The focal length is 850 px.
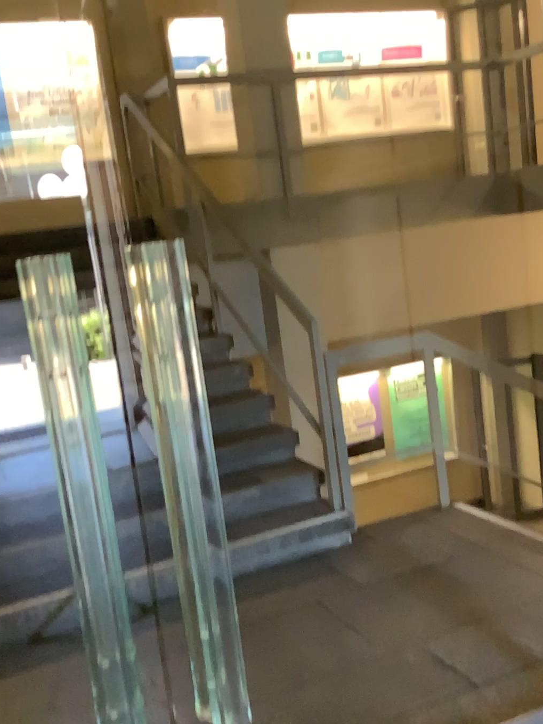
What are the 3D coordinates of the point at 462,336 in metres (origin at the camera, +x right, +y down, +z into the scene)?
(1.04, -0.14, 4.59)

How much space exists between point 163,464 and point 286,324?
2225mm

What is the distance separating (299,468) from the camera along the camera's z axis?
4408 mm

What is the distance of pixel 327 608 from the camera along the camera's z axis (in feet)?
11.2

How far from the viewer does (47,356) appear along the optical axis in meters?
1.76

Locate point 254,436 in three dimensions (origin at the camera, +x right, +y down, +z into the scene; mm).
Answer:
(-89, 410, 4647)

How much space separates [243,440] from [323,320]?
919mm

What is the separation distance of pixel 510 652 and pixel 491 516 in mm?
1428

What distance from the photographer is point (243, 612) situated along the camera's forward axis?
349 cm

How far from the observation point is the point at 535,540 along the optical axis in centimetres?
383

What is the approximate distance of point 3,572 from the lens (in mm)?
3779

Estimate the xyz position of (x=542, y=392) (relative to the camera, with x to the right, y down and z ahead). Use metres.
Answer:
(1.15, 0.13, 3.56)

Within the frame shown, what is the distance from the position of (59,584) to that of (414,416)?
195 centimetres

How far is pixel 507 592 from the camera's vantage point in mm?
3340

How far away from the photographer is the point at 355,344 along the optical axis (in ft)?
14.2

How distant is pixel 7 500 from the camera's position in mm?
4025
